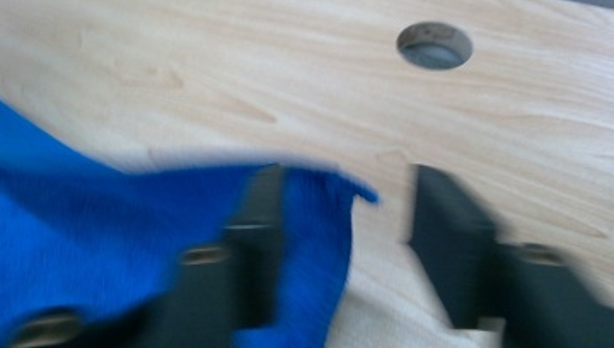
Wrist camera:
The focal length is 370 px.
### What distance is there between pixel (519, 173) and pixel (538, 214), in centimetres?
2.4 centimetres

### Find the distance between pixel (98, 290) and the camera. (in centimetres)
17.5 centimetres

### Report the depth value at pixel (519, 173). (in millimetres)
188 millimetres

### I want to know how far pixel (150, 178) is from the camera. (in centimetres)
19.9 centimetres

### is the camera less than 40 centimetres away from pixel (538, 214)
yep

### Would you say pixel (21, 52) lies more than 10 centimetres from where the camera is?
yep

